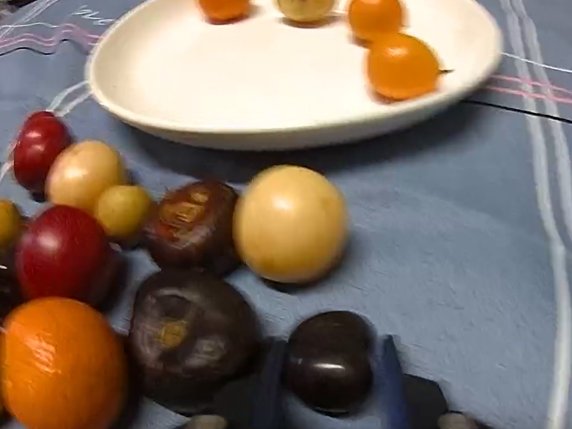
Prompt: Would the white oval plate at <182, 81> appear on the left or right if this photo were shown unmirrored?
Response: left

Prompt: After a 180-degree roll of the camera about its lens axis, is the small dark purple fruit at <330, 369> pictured to the right or left of the big orange at <62, 367>?
Response: left

Prompt: To drag a cursor across this photo from the small dark purple fruit at <330, 369> to the larger dark fruit at <190, 339>, which way would you move the mouse, left or right?
Response: left

Prompt: If you stood behind the lens, would the larger dark fruit at <190, 339> be on your right compared to the big orange at <62, 367>?
Response: yes

